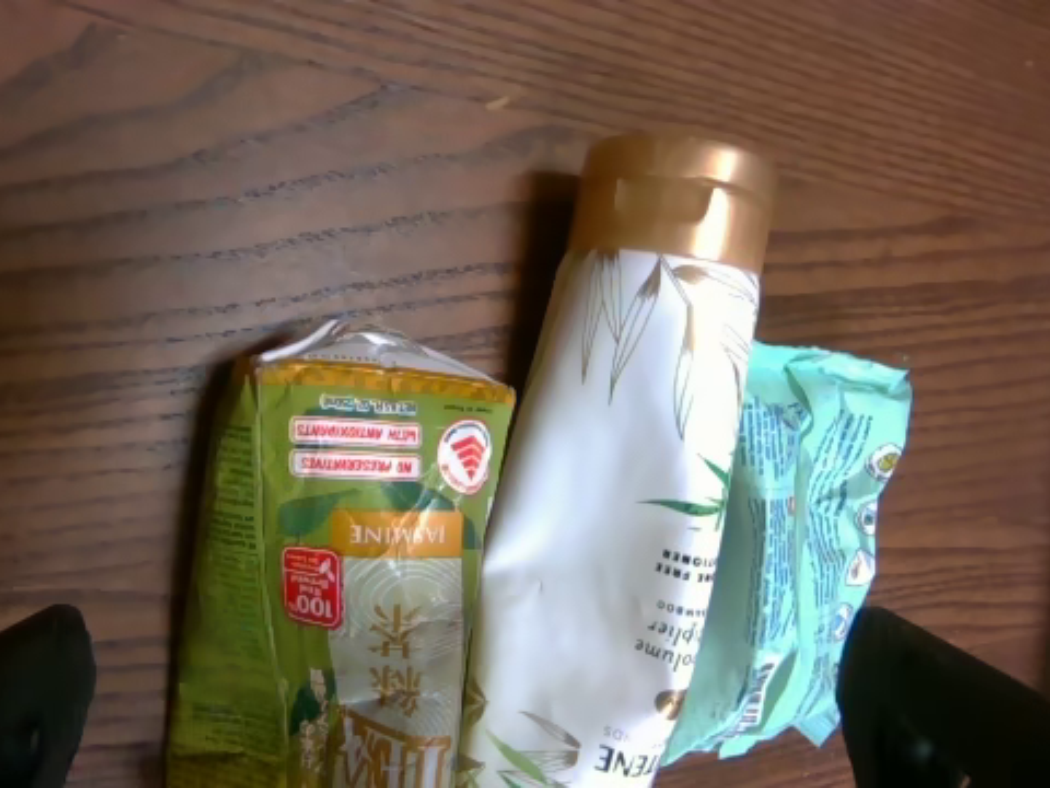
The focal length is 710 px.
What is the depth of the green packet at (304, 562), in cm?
14.5
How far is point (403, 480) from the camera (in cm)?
13.4
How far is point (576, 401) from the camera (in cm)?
16.5
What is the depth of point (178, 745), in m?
0.157
